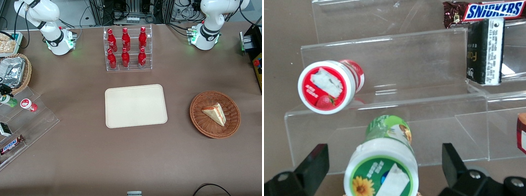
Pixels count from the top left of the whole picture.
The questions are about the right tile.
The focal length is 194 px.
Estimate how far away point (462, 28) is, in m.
0.27
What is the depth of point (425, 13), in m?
0.35
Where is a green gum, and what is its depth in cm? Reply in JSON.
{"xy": [381, 169], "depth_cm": 13.6}
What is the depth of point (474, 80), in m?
0.24
